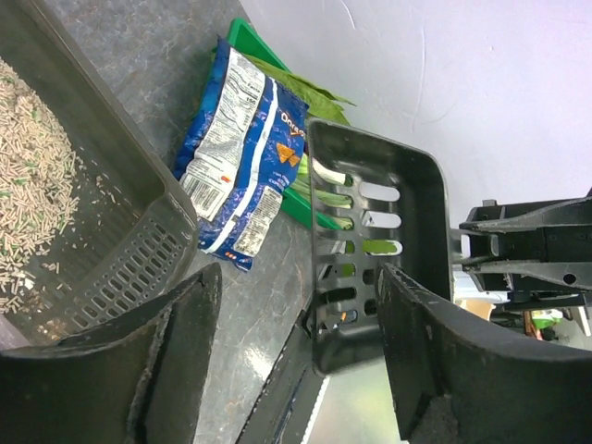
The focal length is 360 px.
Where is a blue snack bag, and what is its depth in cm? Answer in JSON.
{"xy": [239, 154], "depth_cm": 47.6}
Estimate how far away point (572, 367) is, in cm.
4.4
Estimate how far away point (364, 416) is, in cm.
70.7
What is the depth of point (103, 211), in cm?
38.7
